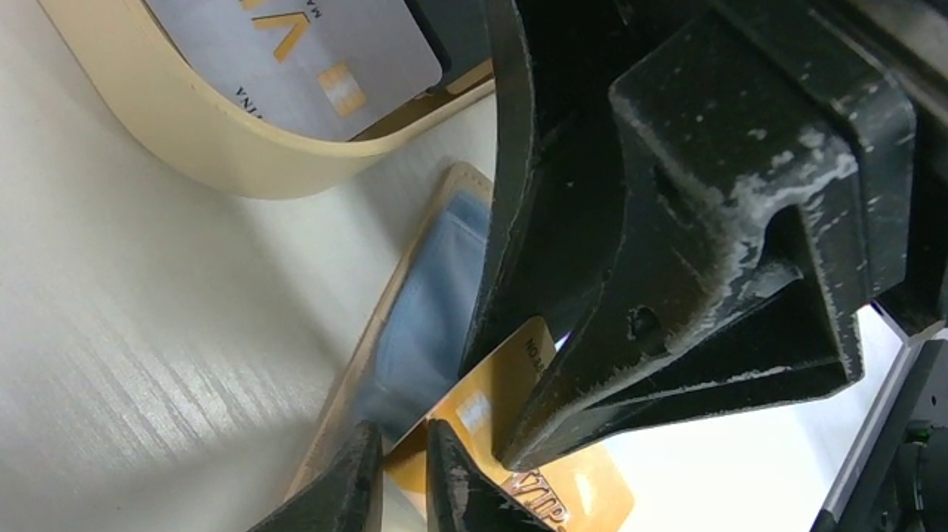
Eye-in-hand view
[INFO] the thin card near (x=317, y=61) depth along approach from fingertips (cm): 7.0
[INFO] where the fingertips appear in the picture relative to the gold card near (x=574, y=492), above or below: above
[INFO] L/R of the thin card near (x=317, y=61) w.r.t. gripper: left
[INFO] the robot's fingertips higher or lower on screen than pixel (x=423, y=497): higher
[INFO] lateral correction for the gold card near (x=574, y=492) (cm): right: 4.8
